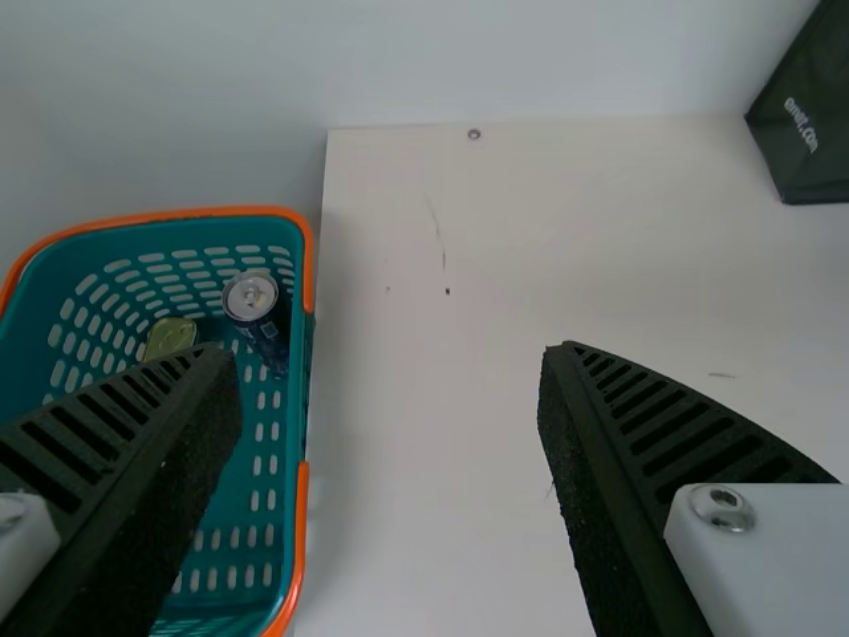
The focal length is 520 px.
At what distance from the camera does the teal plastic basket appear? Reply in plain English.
It's roughly 51.2 centimetres from the lens.
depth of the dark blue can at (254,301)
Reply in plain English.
48.7 centimetres or so.
